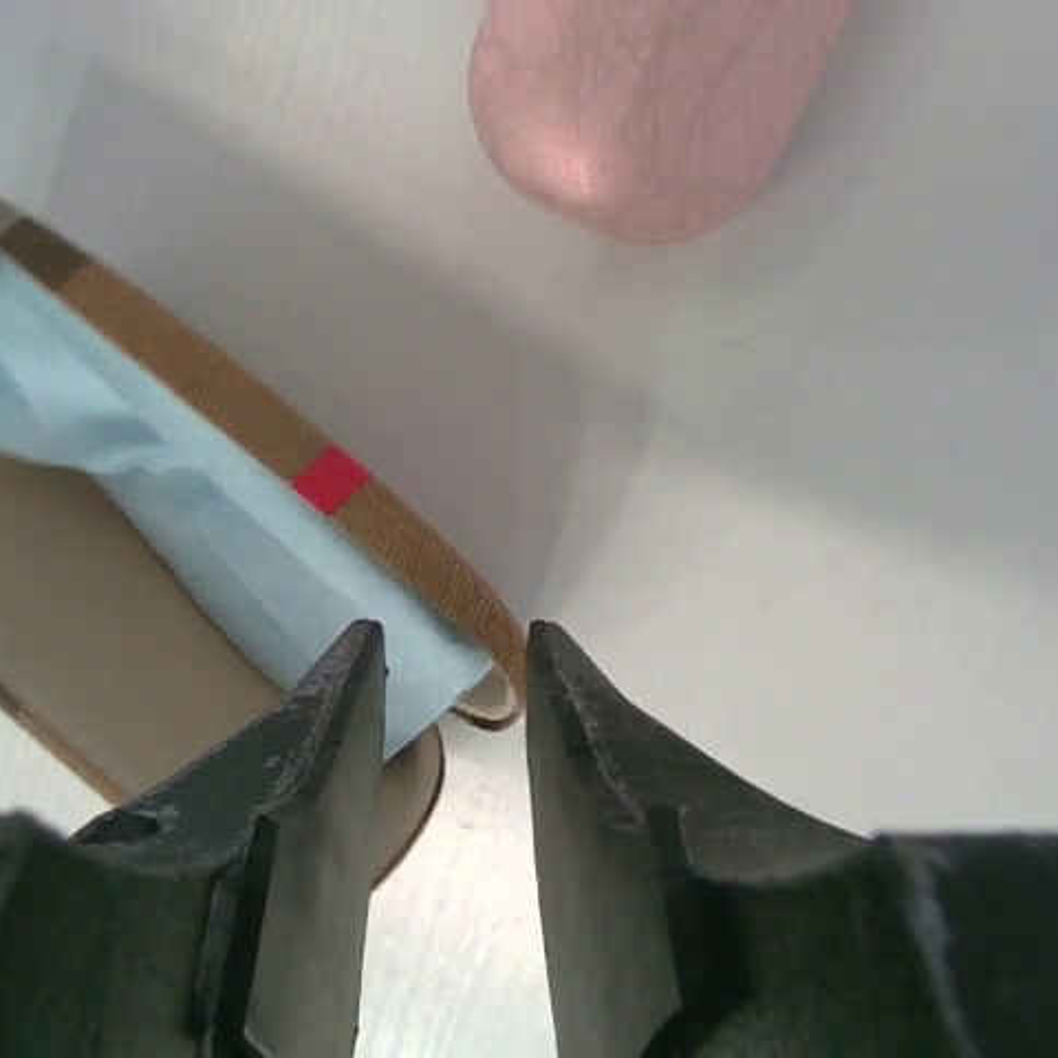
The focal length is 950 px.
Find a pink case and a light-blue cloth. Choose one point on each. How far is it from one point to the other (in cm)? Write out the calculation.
Pink case: pixel (633, 93), depth: about 16.6 cm
Light-blue cloth: pixel (62, 402), depth: about 19.6 cm
Difference across the image: about 12.4 cm
Depth difference = 19.6 - 16.6 = 3.0 cm
Distance = sqrt(difference across the image^2 + depth difference^2) = sqrt(12.4^2 + 3.0^2) = 12.8 cm
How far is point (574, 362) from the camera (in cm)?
20.7
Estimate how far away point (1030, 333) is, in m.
0.184
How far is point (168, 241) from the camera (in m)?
0.227
